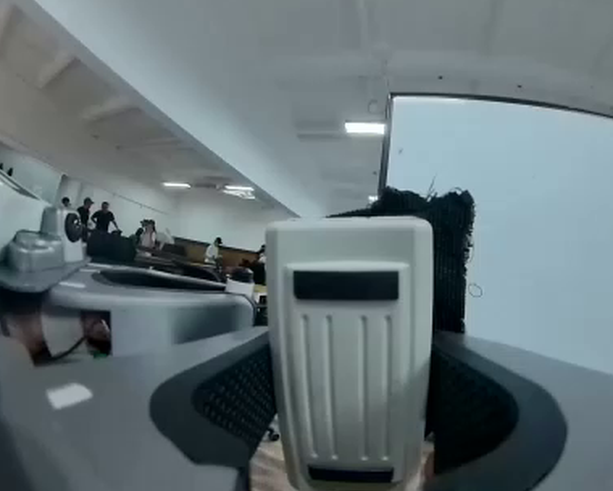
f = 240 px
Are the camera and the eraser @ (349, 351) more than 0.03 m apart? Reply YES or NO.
YES
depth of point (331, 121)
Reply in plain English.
In this image, the depth of point (331, 121) is roughly 3.58 m.
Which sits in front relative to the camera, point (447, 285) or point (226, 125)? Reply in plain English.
From the camera's viewpoint, the closer of point (447, 285) and point (226, 125) is point (447, 285).
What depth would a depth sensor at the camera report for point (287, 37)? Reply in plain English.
The scene depth at point (287, 37) is 2.17 m.
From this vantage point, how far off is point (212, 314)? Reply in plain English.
From the viewpoint of this photo, point (212, 314) is 0.13 m away.
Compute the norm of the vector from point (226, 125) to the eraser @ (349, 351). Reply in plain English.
The real-world distance between point (226, 125) and the eraser @ (349, 351) is approximately 3.46 m.
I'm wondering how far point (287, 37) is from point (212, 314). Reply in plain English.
Point (287, 37) lies at a distance from point (212, 314) of about 3.10 m.
